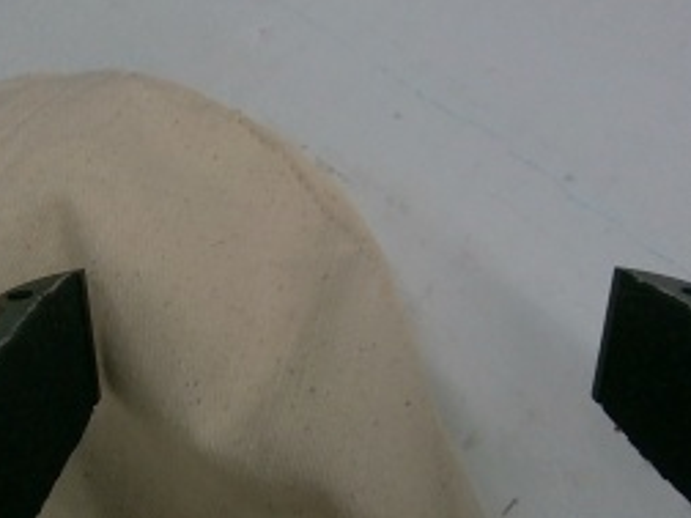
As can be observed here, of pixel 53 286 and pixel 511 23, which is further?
pixel 511 23

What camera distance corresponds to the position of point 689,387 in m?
0.085

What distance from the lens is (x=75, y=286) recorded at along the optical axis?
0.303 feet

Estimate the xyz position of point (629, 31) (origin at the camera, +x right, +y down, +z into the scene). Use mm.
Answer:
(88, -71, 199)

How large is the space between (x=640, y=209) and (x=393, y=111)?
0.071 meters

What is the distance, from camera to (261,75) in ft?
0.585

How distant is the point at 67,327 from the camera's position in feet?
0.290

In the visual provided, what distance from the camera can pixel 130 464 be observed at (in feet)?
0.334

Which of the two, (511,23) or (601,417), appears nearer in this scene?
(601,417)

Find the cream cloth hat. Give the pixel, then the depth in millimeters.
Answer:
[154, 360], 105 millimeters

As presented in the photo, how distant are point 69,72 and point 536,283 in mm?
145

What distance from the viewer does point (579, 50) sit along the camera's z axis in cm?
19.3

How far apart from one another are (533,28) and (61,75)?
0.145 meters

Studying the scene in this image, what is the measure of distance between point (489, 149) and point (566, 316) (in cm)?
5.1

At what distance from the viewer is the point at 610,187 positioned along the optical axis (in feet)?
0.556

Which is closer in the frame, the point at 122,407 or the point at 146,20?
the point at 122,407

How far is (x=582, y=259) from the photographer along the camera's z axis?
15.8cm

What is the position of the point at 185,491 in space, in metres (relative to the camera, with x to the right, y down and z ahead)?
(-0.028, 0.040, 0.099)
